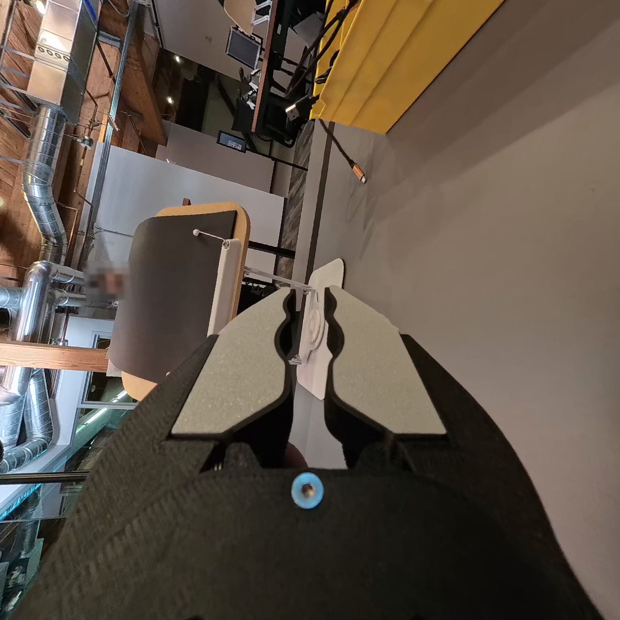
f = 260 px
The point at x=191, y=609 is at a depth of 4cm.
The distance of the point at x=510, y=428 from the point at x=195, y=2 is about 796cm.
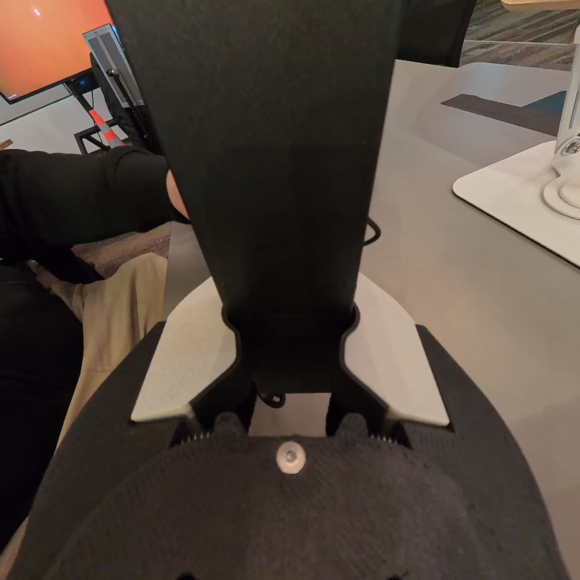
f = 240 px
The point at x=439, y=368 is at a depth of 7cm.
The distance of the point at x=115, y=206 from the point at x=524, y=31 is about 426cm.
